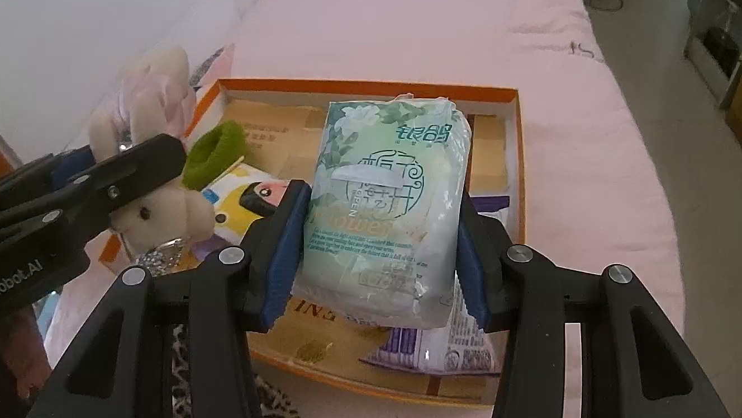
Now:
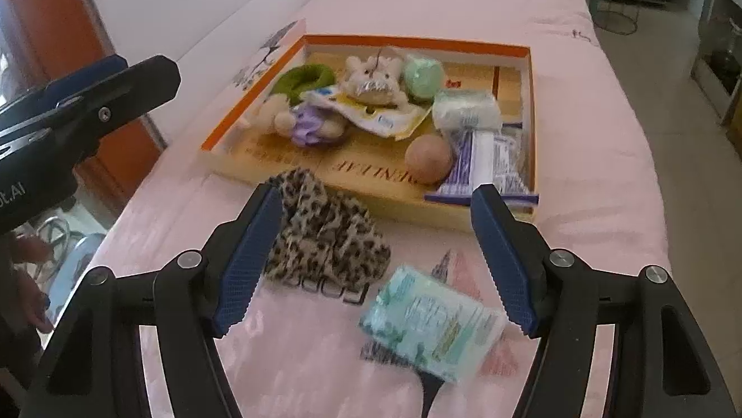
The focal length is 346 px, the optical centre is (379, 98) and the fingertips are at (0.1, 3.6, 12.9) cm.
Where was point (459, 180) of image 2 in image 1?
[400, 350]
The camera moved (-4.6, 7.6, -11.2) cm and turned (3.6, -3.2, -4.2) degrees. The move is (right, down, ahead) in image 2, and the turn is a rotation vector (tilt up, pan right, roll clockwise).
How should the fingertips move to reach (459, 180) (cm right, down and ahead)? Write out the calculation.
Same point in image 1: (400, 350)
Lens distortion: too large to triangulate
Depth ≈ 23.4 cm
Right of the camera ≈ 5.6 cm
Down from the camera ≈ 5.7 cm
Offset = (right, down, depth) − fingertips = (5.6, 5.7, 23.4) − (0.1, 3.6, 12.9) = (5.5, 2.1, 10.5) cm
Between the fingers? no
